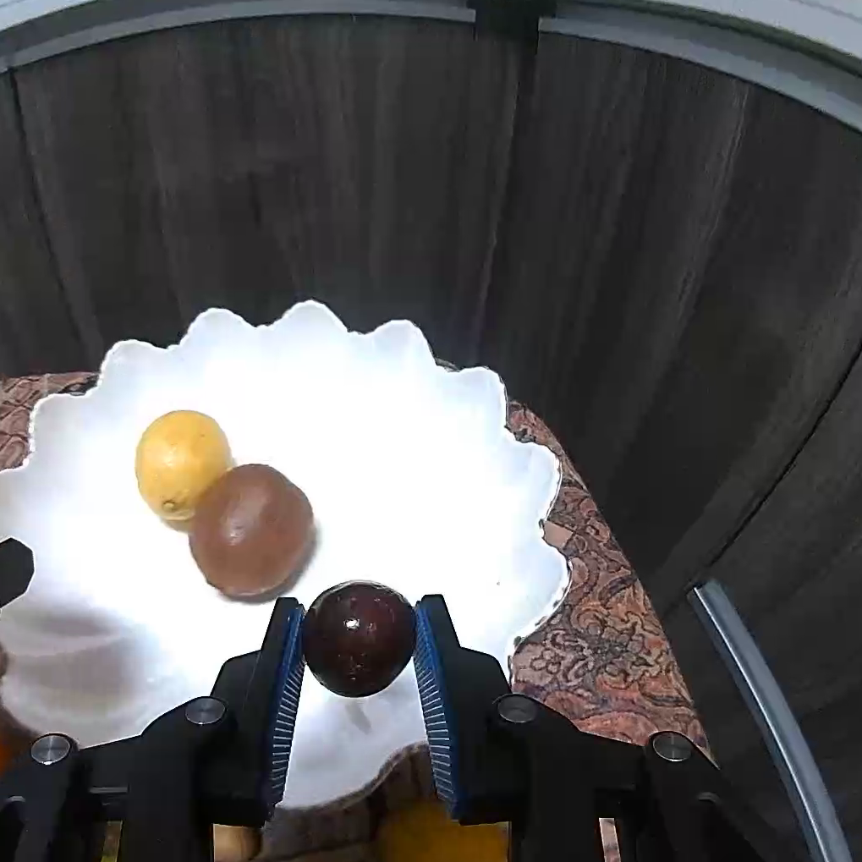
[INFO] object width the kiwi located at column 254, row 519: 6 cm.
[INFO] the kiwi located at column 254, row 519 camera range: 23 cm.
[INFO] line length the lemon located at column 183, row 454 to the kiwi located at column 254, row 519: 6 cm.
